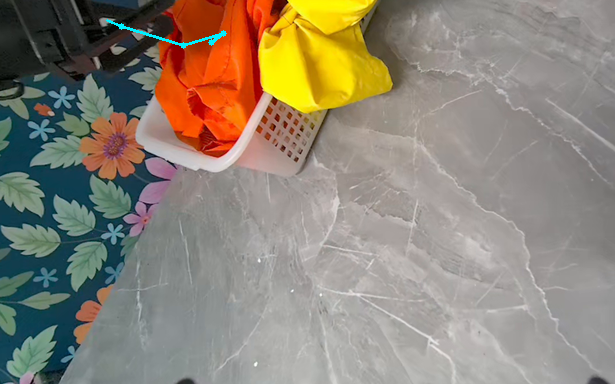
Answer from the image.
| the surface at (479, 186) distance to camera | 30cm |
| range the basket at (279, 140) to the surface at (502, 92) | 23cm |
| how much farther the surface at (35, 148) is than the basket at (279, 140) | 23cm |
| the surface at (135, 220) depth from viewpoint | 76cm |
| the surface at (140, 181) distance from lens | 75cm |
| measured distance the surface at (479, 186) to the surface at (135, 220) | 64cm |
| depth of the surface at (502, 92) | 32cm |
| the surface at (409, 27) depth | 44cm |
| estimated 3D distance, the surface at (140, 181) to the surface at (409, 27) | 54cm |
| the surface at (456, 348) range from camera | 27cm |
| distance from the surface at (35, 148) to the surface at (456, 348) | 66cm |
